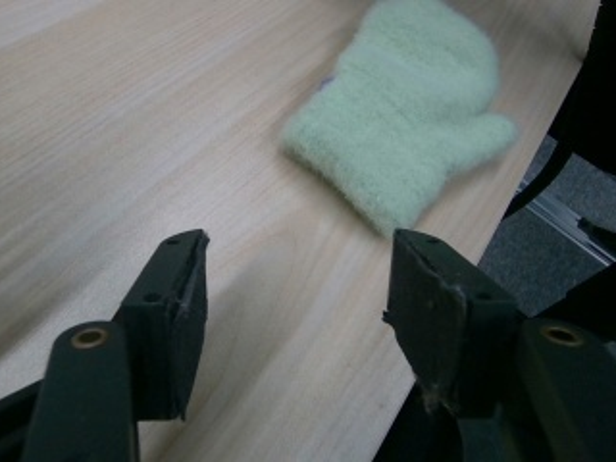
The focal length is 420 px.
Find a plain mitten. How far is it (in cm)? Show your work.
Pixel: (405, 116)
Endpoints: (342, 53), (470, 168)
Size in pixels = sqrt((470 - 342)^2 + (168 - 53)^2) = 172 px
Real size: about 6.9 cm
Depth = focal length * real size / size in pixels = 420 * 6.9 / 172 = 16.8 cm
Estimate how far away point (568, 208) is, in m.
1.085
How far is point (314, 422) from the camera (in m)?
0.124
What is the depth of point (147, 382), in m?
0.067
